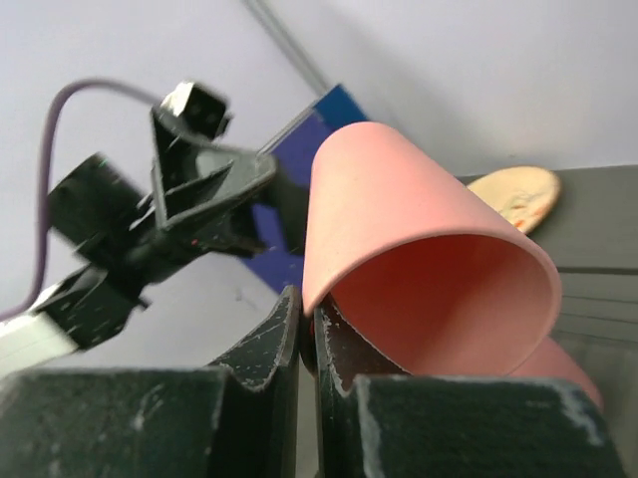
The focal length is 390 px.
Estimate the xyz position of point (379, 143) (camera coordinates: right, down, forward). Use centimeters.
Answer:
(2.8, -4.5, 17.9)

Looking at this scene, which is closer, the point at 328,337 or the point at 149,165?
the point at 328,337

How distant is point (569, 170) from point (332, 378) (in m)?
0.696

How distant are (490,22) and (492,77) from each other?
0.087m

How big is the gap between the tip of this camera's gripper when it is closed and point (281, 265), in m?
0.596

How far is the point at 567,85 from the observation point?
53.1 cm

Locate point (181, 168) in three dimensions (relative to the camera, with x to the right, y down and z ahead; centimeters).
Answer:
(-9.4, -5.0, 26.6)

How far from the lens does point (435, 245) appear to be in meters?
0.189

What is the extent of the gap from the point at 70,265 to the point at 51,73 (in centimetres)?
33.5

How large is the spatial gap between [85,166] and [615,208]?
0.621 m

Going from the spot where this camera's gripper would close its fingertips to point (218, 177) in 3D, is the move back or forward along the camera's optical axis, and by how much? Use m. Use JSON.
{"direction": "forward", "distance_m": 0.095}

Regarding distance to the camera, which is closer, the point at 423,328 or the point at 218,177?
the point at 423,328

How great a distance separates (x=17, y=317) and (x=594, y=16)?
687 millimetres

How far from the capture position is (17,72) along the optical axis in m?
0.643

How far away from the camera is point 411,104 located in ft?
2.518

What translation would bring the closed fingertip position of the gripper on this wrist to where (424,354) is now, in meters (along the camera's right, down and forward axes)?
(0.048, 0.027, 0.014)

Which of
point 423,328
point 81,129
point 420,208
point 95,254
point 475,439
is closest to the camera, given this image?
point 475,439

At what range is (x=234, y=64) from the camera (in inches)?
31.41

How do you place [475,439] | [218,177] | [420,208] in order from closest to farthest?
1. [475,439]
2. [420,208]
3. [218,177]

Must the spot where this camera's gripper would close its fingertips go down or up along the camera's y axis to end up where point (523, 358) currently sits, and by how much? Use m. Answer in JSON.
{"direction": "down", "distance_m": 0.020}

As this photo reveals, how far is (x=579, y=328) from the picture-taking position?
0.441 m

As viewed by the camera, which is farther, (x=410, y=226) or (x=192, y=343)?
(x=192, y=343)

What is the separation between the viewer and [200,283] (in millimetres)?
816

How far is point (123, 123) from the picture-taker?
721mm

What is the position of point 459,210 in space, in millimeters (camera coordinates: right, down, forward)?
(40, -9, 112)

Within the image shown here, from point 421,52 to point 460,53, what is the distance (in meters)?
0.072

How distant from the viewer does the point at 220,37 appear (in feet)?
2.557
